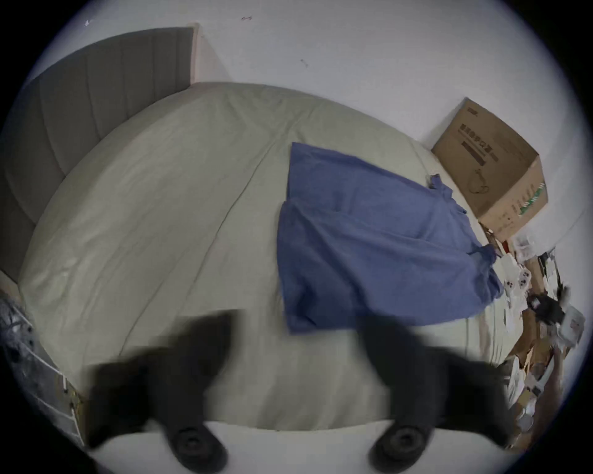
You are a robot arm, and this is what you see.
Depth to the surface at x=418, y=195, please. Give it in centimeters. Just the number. 38.1
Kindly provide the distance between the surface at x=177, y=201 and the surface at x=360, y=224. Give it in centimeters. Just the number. 27.2
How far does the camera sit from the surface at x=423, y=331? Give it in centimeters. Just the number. 18.6
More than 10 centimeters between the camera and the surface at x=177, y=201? yes
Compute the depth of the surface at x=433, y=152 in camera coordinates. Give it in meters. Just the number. 0.826
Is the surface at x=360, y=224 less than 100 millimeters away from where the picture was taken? no
